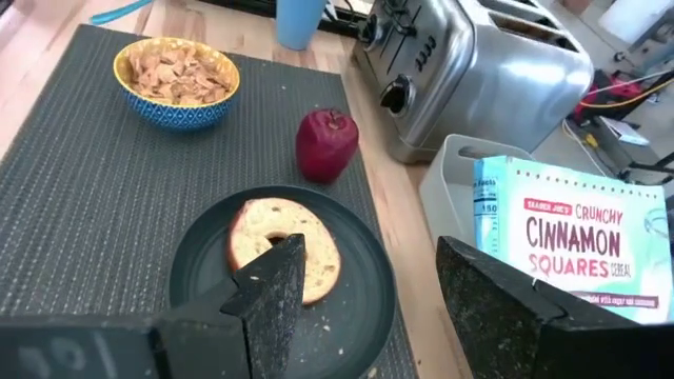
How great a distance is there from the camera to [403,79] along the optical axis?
0.44 meters

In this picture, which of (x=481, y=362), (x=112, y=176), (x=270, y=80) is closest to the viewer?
(x=481, y=362)

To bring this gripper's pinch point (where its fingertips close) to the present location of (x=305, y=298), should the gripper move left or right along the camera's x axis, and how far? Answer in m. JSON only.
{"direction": "left", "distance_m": 0.040}

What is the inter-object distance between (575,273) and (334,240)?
0.22 metres

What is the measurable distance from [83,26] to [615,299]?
0.68 m

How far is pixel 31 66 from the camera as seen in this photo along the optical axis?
376 millimetres

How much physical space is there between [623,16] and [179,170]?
195.61 inches

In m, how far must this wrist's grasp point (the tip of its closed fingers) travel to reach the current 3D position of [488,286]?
0.04

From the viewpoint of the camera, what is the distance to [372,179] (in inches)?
17.13

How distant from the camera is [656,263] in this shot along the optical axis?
1.028 ft

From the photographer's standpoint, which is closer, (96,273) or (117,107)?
(96,273)

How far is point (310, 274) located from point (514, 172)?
19.1 centimetres

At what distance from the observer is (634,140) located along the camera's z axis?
278.6 cm

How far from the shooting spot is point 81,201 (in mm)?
295

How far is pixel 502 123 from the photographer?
0.45 meters

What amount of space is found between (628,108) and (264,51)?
11.155ft

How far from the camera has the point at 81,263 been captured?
0.27 meters

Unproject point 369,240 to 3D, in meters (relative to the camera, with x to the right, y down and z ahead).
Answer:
(0.028, 0.049, 0.346)

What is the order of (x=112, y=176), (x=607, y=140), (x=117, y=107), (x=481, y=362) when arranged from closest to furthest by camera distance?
1. (x=481, y=362)
2. (x=112, y=176)
3. (x=117, y=107)
4. (x=607, y=140)

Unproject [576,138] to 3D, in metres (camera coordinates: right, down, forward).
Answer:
(1.993, -0.453, 2.853)

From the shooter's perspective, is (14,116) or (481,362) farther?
(14,116)

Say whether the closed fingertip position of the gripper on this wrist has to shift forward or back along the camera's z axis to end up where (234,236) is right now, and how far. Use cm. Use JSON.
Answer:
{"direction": "forward", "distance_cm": 18.2}

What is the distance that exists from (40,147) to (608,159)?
3460 mm

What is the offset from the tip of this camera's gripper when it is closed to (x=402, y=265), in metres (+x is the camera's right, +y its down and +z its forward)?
(0.055, 0.061, 0.255)

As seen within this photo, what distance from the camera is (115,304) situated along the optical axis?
0.25 meters

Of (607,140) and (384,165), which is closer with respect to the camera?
(384,165)

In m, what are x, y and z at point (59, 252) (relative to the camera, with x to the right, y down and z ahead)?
(-0.223, 0.048, 0.265)
